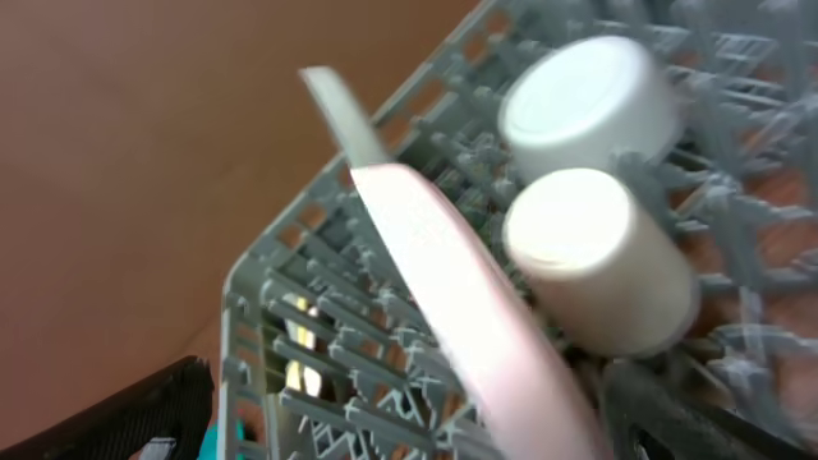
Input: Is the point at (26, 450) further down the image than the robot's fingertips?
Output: Yes.
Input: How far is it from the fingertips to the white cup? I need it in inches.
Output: The gap is 4.3 inches.
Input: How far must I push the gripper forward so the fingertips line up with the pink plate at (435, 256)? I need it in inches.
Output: Around 3.2 inches forward.
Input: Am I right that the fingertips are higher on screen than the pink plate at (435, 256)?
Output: No.
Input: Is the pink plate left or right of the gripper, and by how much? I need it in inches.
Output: Something like 0.5 inches to the right.
